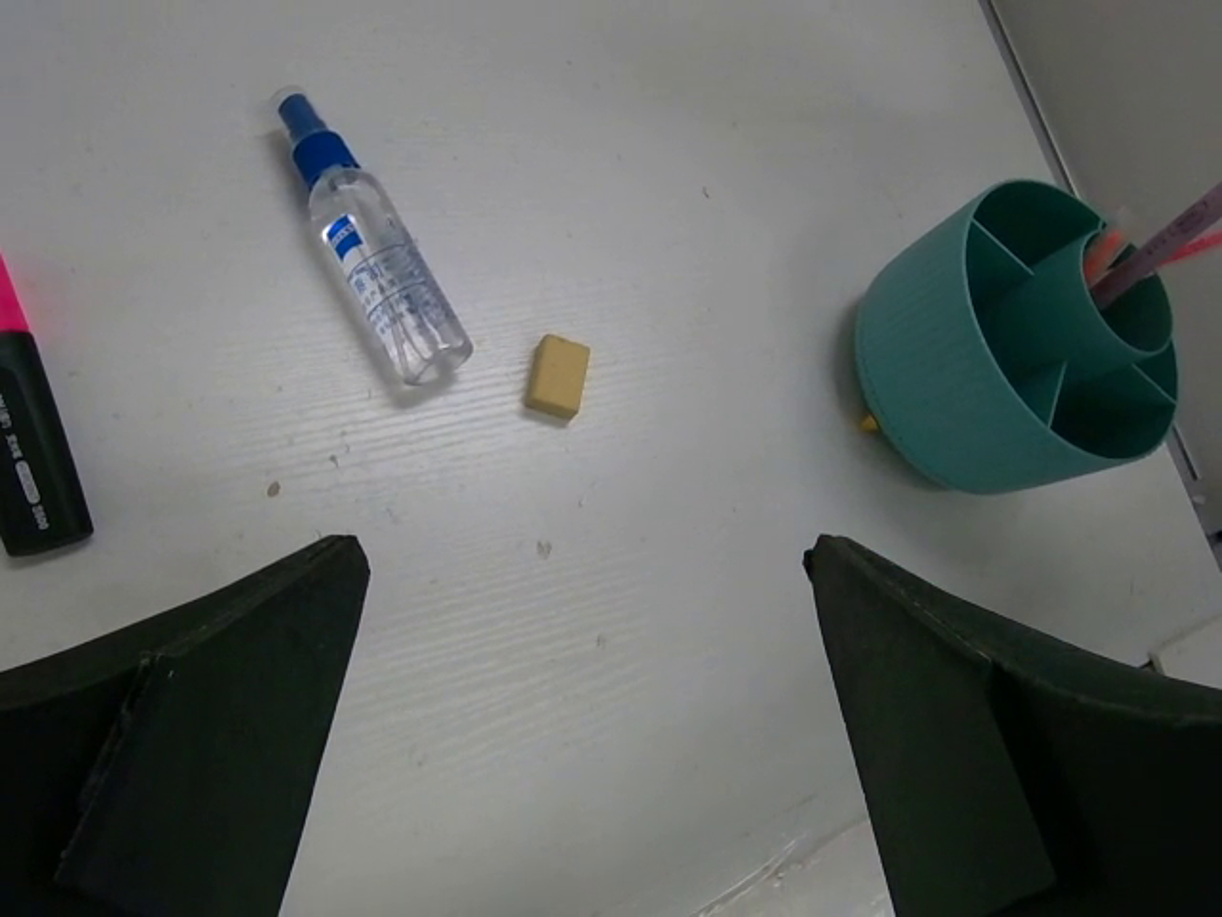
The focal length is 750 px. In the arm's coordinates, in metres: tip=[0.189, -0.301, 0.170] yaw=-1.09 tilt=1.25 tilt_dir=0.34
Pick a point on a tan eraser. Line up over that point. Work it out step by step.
Tan eraser: pixel (558, 373)
Going straight down, the gripper lands at: (434, 636)
Offset right in the picture: about 0.041 m
Offset up in the picture: about 0.114 m
Picture right, in the arm's axes = (cos(yaw), sin(yaw)) = (cos(-1.09), sin(-1.09)) = (0.462, -0.887)
Picture up, in the arm's axes = (-sin(yaw), cos(yaw)) = (0.887, 0.462)
Move = offset right * picture right + offset up * picture up = 0.041 * (0.462, -0.887) + 0.114 * (0.887, 0.462) = (0.120, 0.016) m
New position = tip + move = (0.189, -0.301) + (0.120, 0.016) = (0.309, -0.285) m
Length of the move = sqrt(0.120^2 + 0.016^2) = 0.121 m
Lined up before moving (within 0.02 m)? 0.121 >= 0.02, so no
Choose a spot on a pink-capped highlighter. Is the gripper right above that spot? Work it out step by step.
Pink-capped highlighter: pixel (44, 514)
Going straight down, the gripper lands at: (434, 636)
Offset right in the picture: about -0.131 m
Offset up in the picture: about 0.031 m
Picture right, in the arm's axes = (cos(yaw), sin(yaw)) = (cos(-1.09), sin(-1.09)) = (0.462, -0.887)
Picture up, in the arm's axes = (-sin(yaw), cos(yaw)) = (0.887, 0.462)
Move = offset right * picture right + offset up * picture up = -0.131 * (0.462, -0.887) + 0.031 * (0.887, 0.462) = (-0.033, 0.131) m
New position = tip + move = (0.189, -0.301) + (-0.033, 0.131) = (0.156, -0.170) m
Length of the move = sqrt((-0.033)^2 + 0.131^2) = 0.135 m
Lined up (within 0.02 m)? 0.135 >= 0.02, so no
